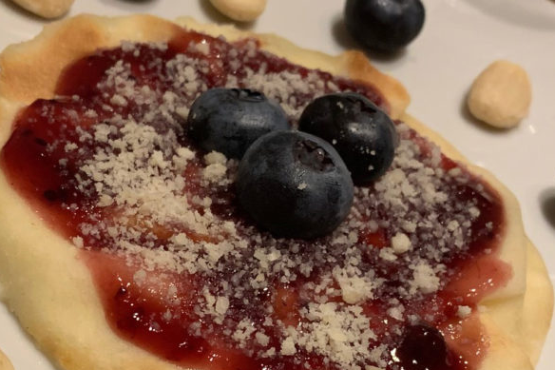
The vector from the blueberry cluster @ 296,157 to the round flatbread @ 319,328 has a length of 23 mm.
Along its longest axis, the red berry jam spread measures 69 mm.
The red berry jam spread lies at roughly 142 mm from the camera.
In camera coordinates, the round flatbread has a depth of 139 mm.
